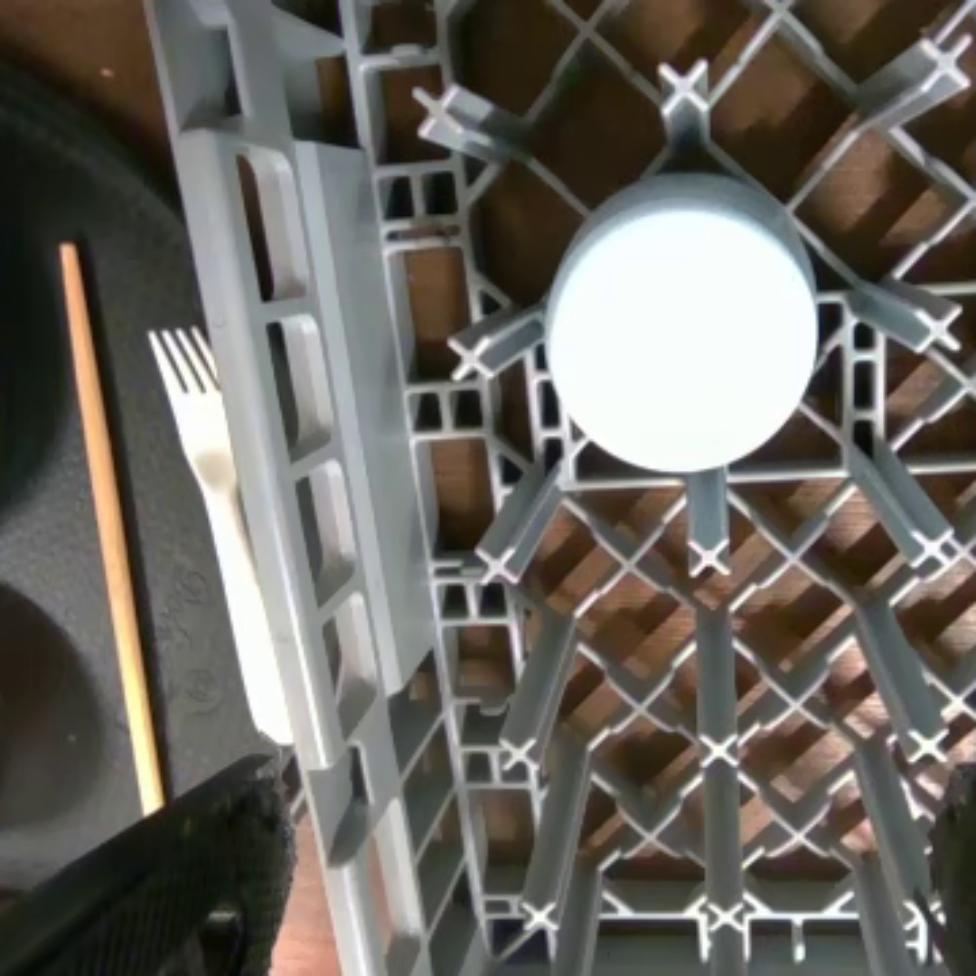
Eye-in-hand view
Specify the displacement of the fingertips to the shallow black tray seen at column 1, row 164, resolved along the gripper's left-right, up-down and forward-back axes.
0.207 metres left, 0.048 metres up and 0.238 metres forward

